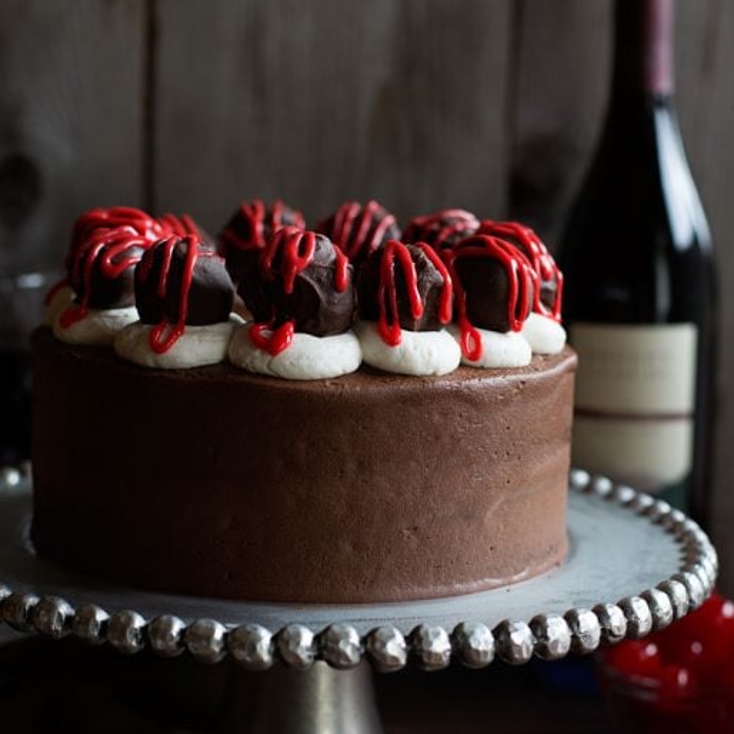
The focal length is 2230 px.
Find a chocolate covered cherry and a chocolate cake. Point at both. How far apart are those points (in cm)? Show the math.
Chocolate covered cherry: at (302, 284), depth ≈ 77.0 cm
Chocolate cake: at (303, 449), depth ≈ 77.6 cm
Offset across the image ≈ 5.7 cm
Depth offset = 77.6 − 77.0 = 0.6 cm
Distance = √(offset across the image² + depth offset²) = √(5.7² + 0.6²) = 5.7 cm
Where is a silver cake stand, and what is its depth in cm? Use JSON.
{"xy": [313, 694], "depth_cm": 84.8}
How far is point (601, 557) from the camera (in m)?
0.856
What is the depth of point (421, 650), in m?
0.744
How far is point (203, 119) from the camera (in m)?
1.126
